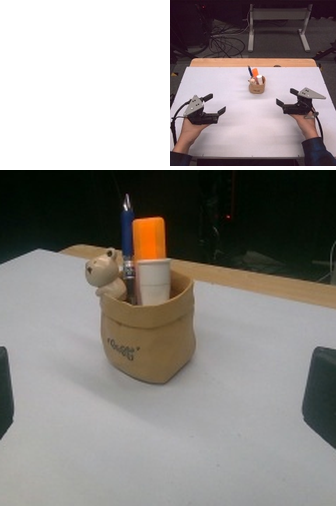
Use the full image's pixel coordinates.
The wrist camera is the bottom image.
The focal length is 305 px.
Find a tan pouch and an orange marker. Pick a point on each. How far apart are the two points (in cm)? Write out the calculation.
Tan pouch: at (147, 336), depth ≈ 23.1 cm
Orange marker: at (147, 237), depth ≈ 24.5 cm
Gap in the image plane ≈ 8.0 cm
Depth gap = 24.5 − 23.1 = 1.4 cm
Total distance = √(gap in the image plane² + depth gap²) = √(8.0² + 1.4²) = 8.1 cm
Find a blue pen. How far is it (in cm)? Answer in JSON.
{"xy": [129, 233], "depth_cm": 26.0}
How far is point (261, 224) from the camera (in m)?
1.759
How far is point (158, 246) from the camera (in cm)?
24.6
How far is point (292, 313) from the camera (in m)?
0.321
